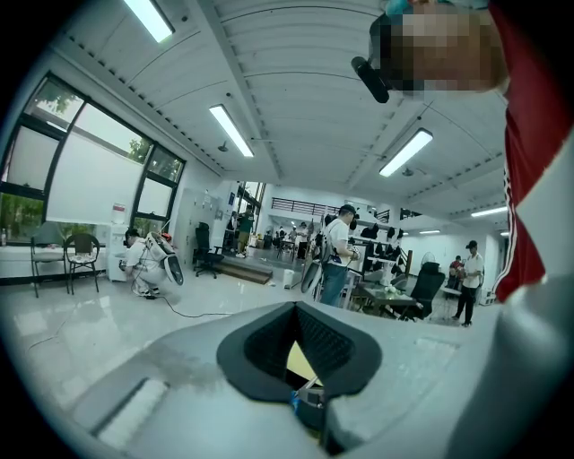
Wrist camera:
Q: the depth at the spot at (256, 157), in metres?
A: Approximately 2.832 metres.
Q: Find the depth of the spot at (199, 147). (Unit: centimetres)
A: Approximately 254.6 centimetres.
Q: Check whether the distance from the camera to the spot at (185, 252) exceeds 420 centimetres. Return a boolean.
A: False
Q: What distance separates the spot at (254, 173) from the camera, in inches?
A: Approximately 139.6 inches.
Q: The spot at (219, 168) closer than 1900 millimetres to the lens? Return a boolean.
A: False
